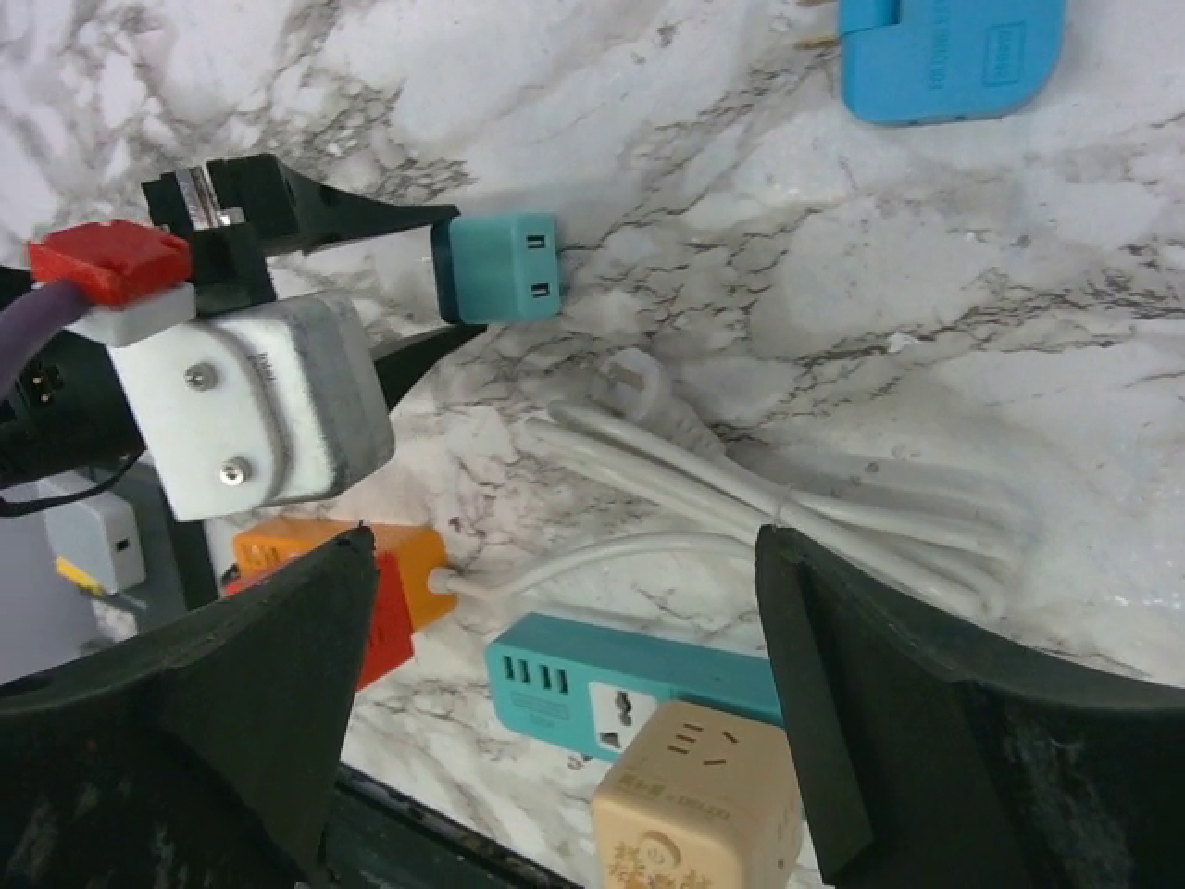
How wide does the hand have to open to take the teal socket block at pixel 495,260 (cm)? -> Approx. 4.8 cm.
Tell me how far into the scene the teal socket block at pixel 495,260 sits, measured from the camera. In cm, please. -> Approx. 27.3 cm.
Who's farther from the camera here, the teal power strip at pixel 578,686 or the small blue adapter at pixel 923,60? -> The teal power strip.
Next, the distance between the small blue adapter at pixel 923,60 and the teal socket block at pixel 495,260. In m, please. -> Approx. 0.153 m.
